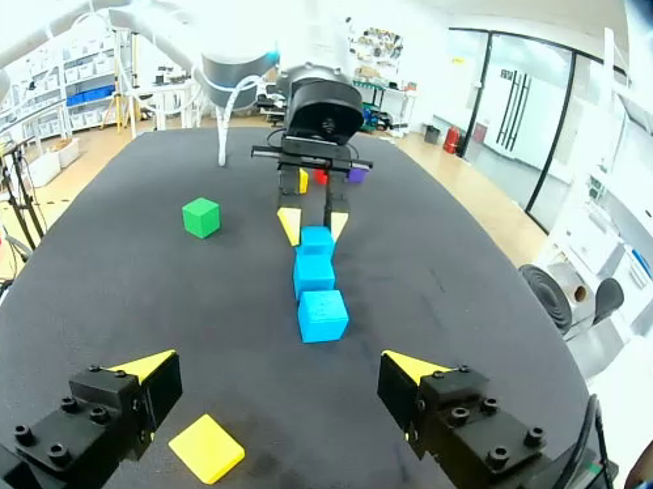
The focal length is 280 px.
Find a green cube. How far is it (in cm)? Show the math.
Pixel: (200, 215)
Edge pixels: (183, 217), (219, 217)
Size in the image = 219 - 183 = 36 px
Physical size ≈ 3.9 cm
Depth = focal length * physical size / size in the image = 280 * 3.9 / 36 = 30.3 cm
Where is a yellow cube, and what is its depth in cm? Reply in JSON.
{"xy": [207, 450], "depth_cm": 11.5}
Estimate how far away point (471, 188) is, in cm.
271.2
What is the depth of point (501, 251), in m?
0.345
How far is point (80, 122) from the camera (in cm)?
324.2
